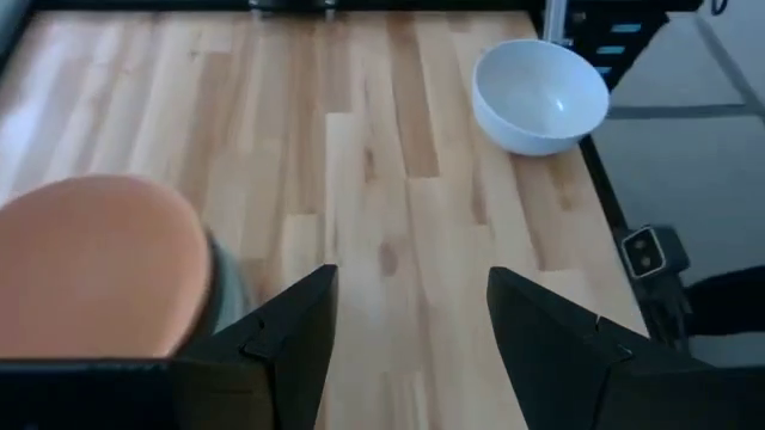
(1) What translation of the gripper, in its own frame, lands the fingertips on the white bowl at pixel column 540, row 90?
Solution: 7.1 inches to the right; 1.7 inches up; 15.8 inches forward
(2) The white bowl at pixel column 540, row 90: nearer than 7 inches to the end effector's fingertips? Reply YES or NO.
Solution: NO
